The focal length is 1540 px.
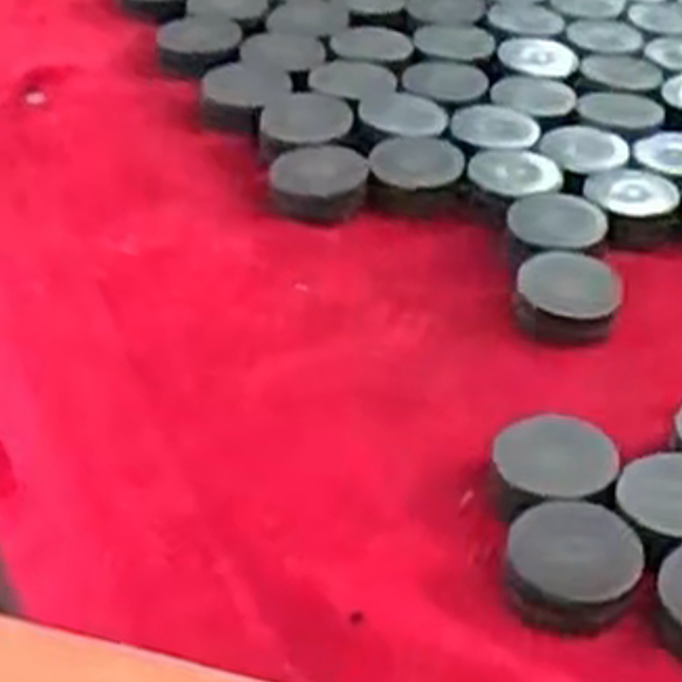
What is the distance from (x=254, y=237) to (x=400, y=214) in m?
0.05

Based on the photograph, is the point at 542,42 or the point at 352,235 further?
the point at 542,42

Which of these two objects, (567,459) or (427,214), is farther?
(427,214)

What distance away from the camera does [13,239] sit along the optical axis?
0.56 meters

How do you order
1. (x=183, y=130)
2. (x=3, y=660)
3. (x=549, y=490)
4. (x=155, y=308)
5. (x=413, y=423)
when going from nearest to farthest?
(x=3, y=660)
(x=549, y=490)
(x=413, y=423)
(x=155, y=308)
(x=183, y=130)

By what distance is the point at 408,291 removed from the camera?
49.7cm

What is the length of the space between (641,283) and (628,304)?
0.038ft

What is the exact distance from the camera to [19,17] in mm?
688

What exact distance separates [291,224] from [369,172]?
3.7cm

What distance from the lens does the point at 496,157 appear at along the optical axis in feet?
1.78

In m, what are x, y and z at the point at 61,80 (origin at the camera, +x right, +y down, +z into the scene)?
(-0.109, -0.102, 0.610)

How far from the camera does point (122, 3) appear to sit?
26.06 inches

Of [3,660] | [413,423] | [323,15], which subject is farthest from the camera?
[323,15]

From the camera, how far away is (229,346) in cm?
48.9

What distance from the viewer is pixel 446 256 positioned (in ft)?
1.67

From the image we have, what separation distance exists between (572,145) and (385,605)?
239 mm

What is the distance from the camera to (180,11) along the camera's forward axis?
0.65 meters

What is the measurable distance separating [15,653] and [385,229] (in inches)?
10.94

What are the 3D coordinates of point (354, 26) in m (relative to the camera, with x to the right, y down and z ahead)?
(0.006, -0.133, 0.647)

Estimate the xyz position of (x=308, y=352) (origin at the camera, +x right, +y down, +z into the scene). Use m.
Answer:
(-0.010, 0.003, 0.478)

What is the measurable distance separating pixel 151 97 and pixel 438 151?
11.9 cm

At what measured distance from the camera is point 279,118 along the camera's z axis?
1.870 ft

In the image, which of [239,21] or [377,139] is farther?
[239,21]
